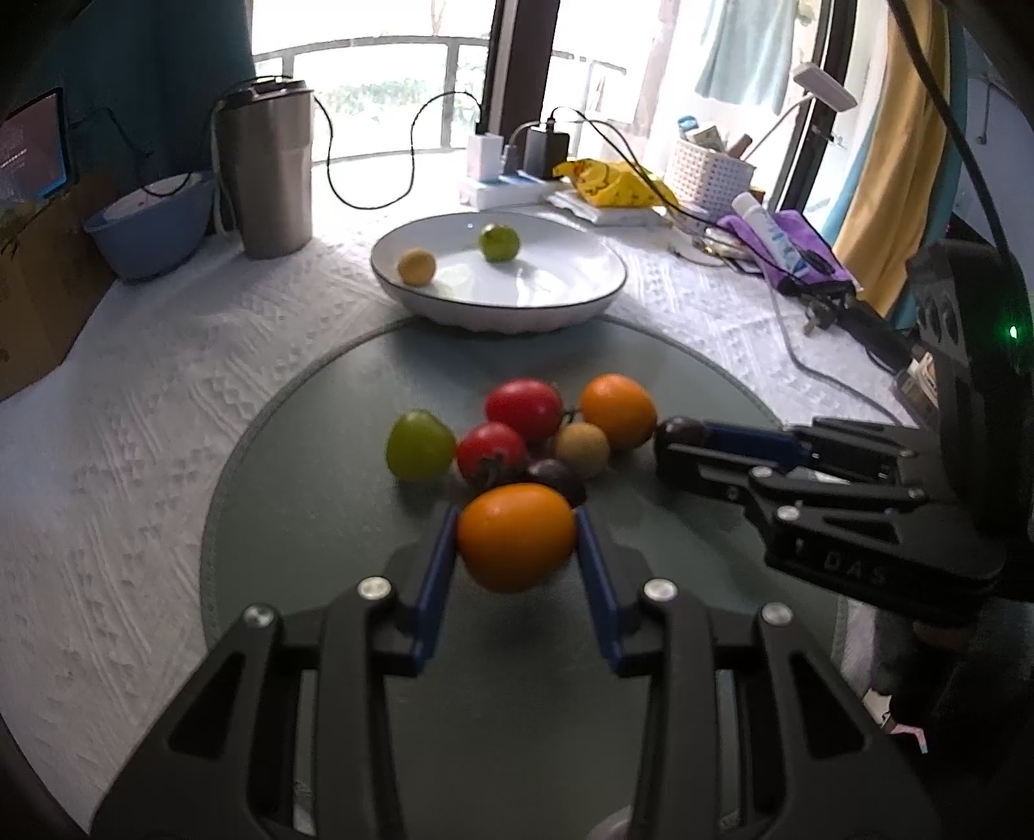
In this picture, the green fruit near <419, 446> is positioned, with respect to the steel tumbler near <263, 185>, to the right.
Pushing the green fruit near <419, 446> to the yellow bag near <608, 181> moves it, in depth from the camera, farther
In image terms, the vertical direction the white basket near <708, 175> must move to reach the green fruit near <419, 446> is down.
